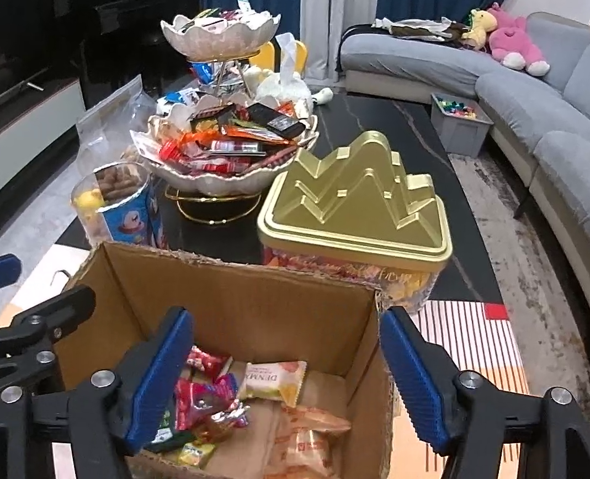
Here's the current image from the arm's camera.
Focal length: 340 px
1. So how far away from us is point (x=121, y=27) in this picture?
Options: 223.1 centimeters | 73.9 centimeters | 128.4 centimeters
128.4 centimeters
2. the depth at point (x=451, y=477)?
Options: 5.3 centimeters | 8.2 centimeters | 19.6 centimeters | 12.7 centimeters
5.3 centimeters
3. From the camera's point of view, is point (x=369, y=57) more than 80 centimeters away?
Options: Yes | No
Yes
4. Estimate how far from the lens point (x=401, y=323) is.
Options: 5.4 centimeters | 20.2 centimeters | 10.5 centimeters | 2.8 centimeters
10.5 centimeters
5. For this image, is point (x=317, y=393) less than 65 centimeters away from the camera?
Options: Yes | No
Yes
